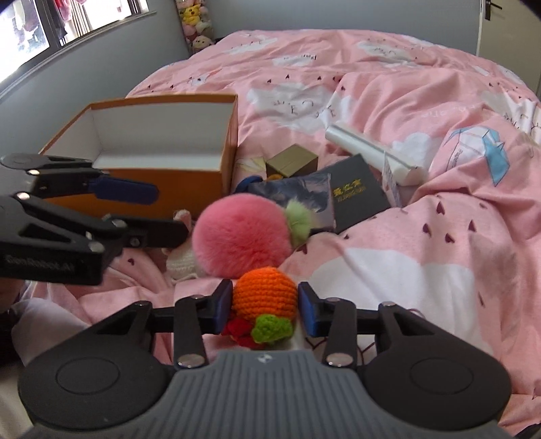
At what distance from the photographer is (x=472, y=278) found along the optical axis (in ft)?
0.454

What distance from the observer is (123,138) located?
443 millimetres

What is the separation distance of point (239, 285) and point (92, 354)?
8.6 cm

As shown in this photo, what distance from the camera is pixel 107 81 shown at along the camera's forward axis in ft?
4.236

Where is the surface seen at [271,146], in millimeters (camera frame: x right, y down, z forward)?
(8, -136, 410)

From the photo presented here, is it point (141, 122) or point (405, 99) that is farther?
point (141, 122)

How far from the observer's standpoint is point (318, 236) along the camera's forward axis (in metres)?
0.212

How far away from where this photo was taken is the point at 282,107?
1.593 ft

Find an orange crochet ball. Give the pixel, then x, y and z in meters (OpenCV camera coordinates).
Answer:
(265,294), at (0.000, 0.033, 0.123)

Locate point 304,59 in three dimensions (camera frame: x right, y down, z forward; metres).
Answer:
(0.122, -0.535, 0.673)

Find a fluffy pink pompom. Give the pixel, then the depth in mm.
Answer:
(240, 236), 189 mm

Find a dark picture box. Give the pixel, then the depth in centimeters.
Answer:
(294, 192), 25.4 centimeters

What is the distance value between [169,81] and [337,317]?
0.954 meters

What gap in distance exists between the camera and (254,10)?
5.306 feet

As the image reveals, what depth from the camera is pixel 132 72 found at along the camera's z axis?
146.2 cm

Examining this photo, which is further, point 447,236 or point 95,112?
point 95,112

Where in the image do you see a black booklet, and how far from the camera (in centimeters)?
(358, 192), 26.3 centimeters

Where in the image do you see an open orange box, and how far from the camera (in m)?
(200, 182), 0.261 m

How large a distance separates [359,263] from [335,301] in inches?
3.31

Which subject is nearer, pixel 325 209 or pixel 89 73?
pixel 325 209

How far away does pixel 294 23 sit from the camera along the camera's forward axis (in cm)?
163.7

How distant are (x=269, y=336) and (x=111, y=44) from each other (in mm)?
2033

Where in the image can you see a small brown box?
(292,164)
